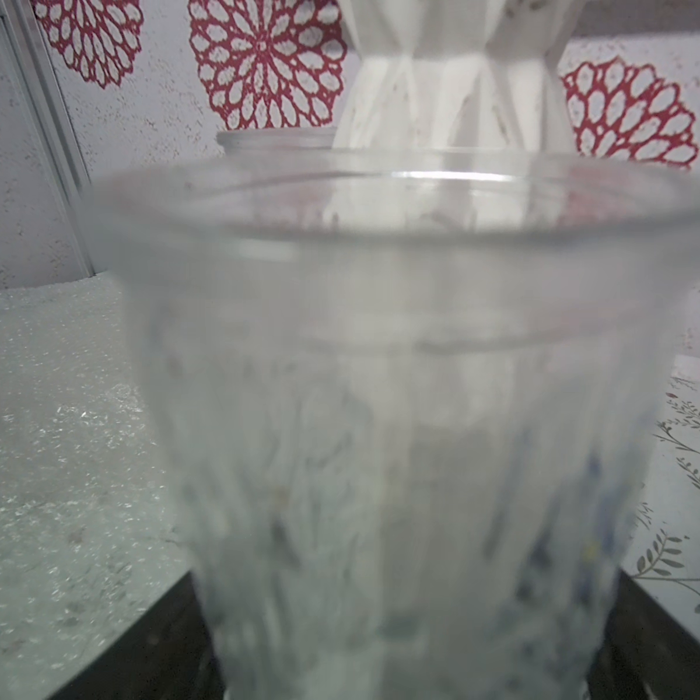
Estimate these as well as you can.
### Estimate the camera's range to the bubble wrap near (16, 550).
22.4 centimetres.

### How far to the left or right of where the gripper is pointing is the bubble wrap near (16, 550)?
Left 22.5 centimetres.

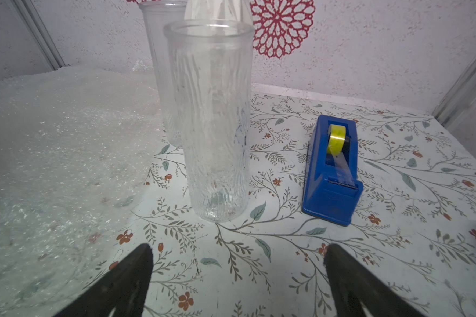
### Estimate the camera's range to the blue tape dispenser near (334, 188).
21.0 centimetres.

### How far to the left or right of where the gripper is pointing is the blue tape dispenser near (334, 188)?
Right 10.9 centimetres.

